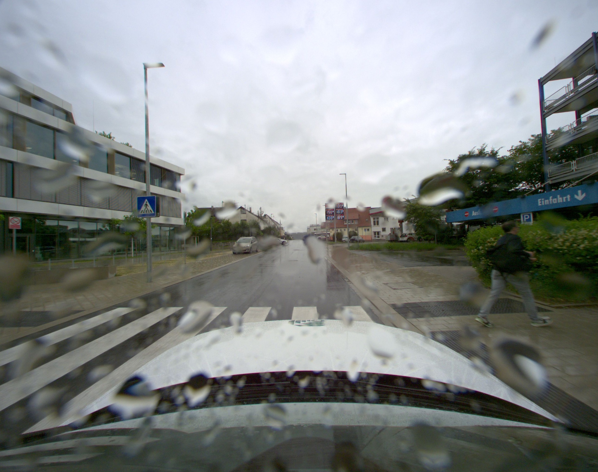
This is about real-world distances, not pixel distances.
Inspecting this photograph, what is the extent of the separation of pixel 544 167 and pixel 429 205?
9907 mm

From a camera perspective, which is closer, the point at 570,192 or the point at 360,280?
the point at 360,280

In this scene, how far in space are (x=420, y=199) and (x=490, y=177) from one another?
6.12 m

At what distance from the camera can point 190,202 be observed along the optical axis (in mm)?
8665

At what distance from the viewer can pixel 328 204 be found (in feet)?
136

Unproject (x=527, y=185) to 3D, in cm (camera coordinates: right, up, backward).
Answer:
(2184, 476, -2175)

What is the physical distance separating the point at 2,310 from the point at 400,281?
992cm

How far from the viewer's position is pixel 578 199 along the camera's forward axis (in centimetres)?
1159

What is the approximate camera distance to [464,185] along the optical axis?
22.8 meters

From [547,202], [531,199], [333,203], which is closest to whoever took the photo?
[547,202]

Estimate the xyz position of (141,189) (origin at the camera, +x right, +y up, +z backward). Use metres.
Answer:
(-21.84, 6.05, -30.22)

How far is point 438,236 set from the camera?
22.9 metres

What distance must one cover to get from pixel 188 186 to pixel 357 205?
6358cm

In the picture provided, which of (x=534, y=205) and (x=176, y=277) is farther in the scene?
(x=534, y=205)

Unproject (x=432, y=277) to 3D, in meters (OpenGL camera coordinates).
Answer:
(4.16, -1.37, -7.21)

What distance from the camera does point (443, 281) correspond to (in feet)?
21.5

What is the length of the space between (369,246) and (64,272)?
2122cm

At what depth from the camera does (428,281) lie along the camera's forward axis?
6791 millimetres

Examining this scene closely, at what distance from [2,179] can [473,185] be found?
1692 inches

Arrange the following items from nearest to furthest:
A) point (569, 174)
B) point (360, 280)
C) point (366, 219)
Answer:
point (360, 280)
point (569, 174)
point (366, 219)

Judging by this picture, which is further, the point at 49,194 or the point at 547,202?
the point at 49,194

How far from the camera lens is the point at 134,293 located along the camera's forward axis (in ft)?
20.5

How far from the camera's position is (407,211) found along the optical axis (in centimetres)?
2379
